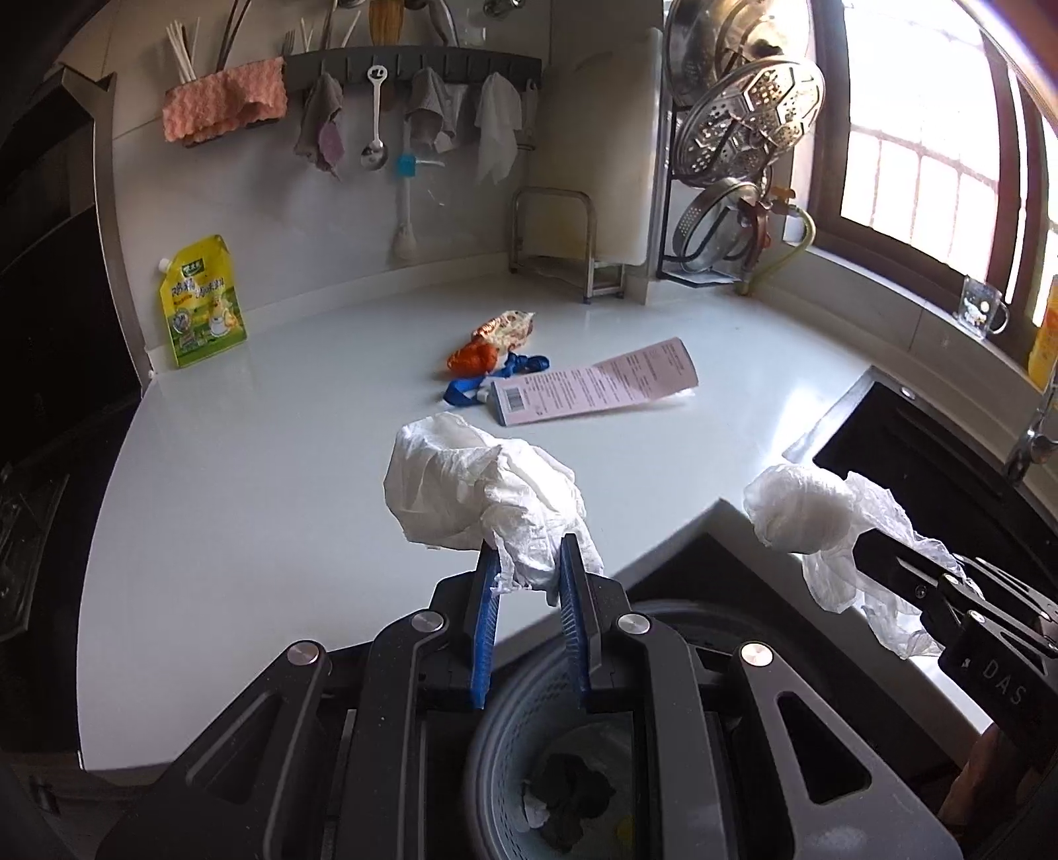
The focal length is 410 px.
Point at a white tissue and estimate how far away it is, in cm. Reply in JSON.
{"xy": [461, 488], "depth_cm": 11.5}
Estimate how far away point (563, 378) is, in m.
0.36
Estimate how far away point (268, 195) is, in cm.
42.2
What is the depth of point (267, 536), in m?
0.23
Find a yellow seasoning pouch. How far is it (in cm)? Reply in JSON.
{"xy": [200, 305], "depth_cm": 42.4}
